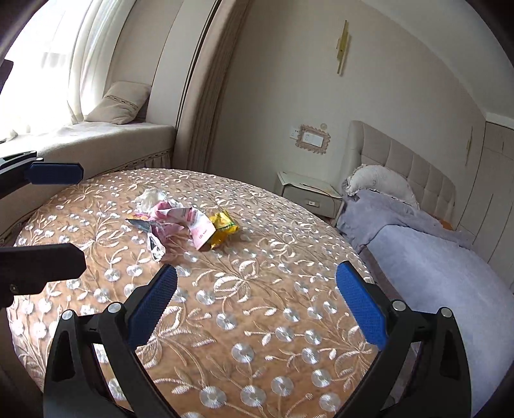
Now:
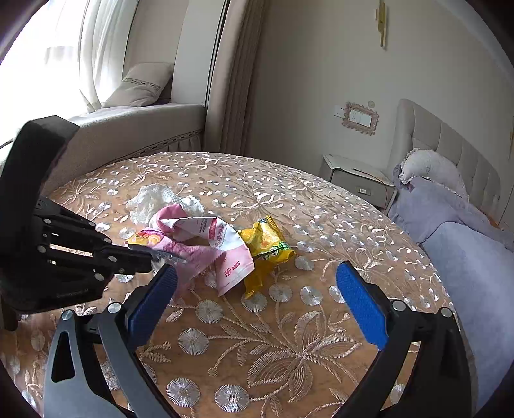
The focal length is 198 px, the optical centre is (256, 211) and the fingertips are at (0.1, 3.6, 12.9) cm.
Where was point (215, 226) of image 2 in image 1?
[191, 212]
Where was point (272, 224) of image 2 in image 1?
[226, 214]
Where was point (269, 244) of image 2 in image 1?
[224, 223]
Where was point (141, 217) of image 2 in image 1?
[144, 209]
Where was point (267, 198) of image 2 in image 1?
[224, 202]
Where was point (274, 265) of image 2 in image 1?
[227, 234]
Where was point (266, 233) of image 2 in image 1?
[223, 218]
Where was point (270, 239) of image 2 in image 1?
[225, 221]
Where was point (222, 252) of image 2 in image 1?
[195, 227]
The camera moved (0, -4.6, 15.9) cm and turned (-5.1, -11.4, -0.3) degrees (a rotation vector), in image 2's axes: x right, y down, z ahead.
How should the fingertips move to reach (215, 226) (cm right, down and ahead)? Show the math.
Match in image 1: (191, 212)
Lens distortion: small
Corrected for the turn = (191, 212) rotated by (5.1, 11.4, 0.3) degrees = (232, 194)
Disparity in y = 194 - 226 = -32 px
Pixels from centre = 194 - 211 = -17 px
Depth = (focal length × move down - pixels from centre × move ahead) / disparity = (198 × (-4.6) - (-17) × 15.9) / (-32) = (-910.8 - (-270.3)) / (-32) = -640.5 / (-32) = 20.0 cm
Right of the camera = (x - centre x) × depth / focal length = (215 - 256) × 20.0 / 198 = -4.1 cm
Down from the camera = (y - centre y) × depth / focal length = (226 - 211) × 20.0 / 198 = 1.5 cm
From the fingertips = (right, down, depth) - fingertips = (-4.1, 1.5, 20.0) - (0.1, 3.6, 12.9) = (-4.2, -2.1, 7.1) cm
Between the fingers? no
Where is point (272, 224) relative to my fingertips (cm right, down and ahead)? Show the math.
Match in image 1: (226, 214)
Lens distortion: small
Corrected for the turn = (226, 214) rotated by (5.1, 11.4, 0.3) degrees = (266, 196)
Disparity in y = 196 - 224 = -28 px
Pixels from centre = 196 - 211 = -15 px
Depth = (focal length × move down - pixels from centre × move ahead) / disparity = (198 × (-4.6) - (-15) × 15.9) / (-28) = (-910.8 - (-238.5)) / (-28) = -672.3 / (-28) = 24.0 cm
Right of the camera = (x - centre x) × depth / focal length = (272 - 256) × 24.0 / 198 = 1.9 cm
Down from the camera = (y - centre y) × depth / focal length = (224 - 211) × 24.0 / 198 = 1.6 cm
From the fingertips = (right, down, depth) - fingertips = (1.9, 1.6, 24.0) - (0.1, 3.6, 12.9) = (1.8, -2.0, 11.1) cm
Between the fingers? no
